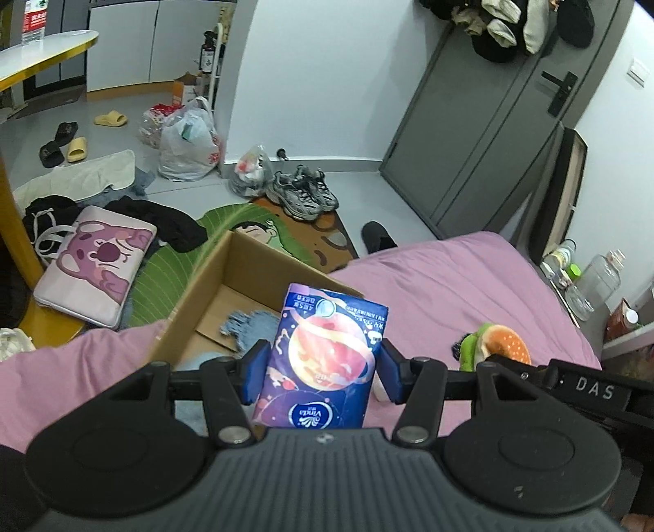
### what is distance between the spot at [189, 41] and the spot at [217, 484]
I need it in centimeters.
233.5 cm.

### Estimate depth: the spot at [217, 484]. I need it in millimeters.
44 mm.

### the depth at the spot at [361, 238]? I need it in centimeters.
124.5 cm.

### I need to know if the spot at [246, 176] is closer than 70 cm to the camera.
No.

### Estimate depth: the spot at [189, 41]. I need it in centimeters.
146.0 cm.

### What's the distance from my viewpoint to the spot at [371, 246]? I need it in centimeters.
118.4 cm.

